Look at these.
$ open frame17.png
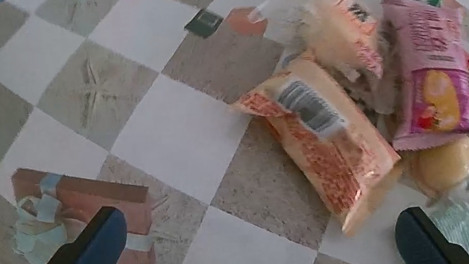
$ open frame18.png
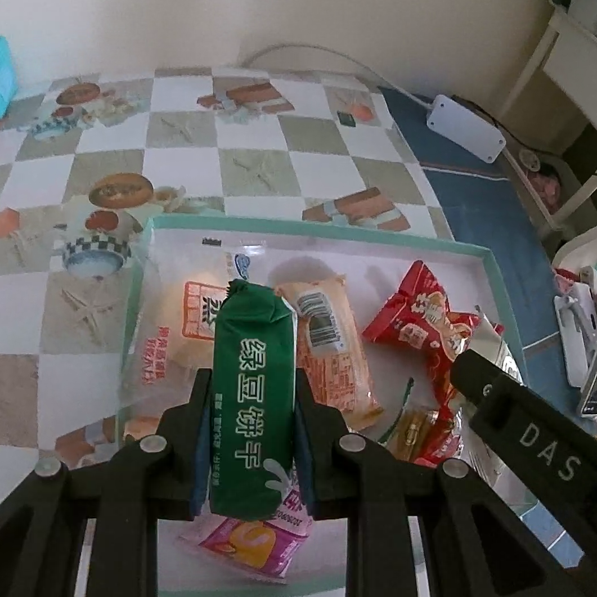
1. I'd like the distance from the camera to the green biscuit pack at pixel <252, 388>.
9.6 centimetres
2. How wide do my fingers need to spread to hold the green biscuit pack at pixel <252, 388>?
2.4 centimetres
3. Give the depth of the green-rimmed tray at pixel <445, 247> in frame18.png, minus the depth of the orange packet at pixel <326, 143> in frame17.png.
8.7 centimetres
